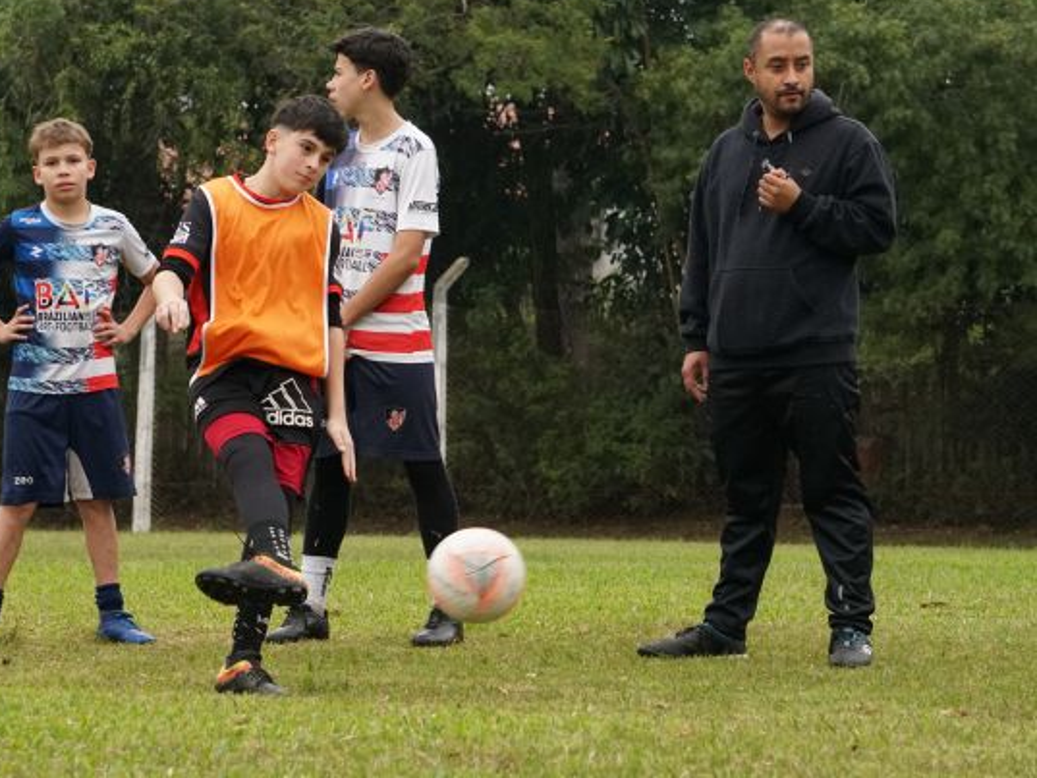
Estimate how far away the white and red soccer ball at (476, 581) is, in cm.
981.0
